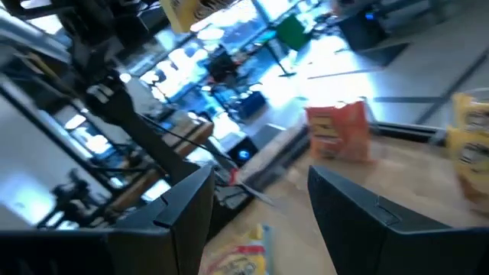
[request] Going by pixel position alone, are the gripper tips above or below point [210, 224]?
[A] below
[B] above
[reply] [B] above
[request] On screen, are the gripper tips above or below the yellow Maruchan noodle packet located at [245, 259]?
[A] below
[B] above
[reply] [B] above
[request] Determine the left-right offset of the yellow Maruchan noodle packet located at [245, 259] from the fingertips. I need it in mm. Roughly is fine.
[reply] 6 mm left.
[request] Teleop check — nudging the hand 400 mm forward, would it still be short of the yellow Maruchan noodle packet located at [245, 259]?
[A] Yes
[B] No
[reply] [B] No
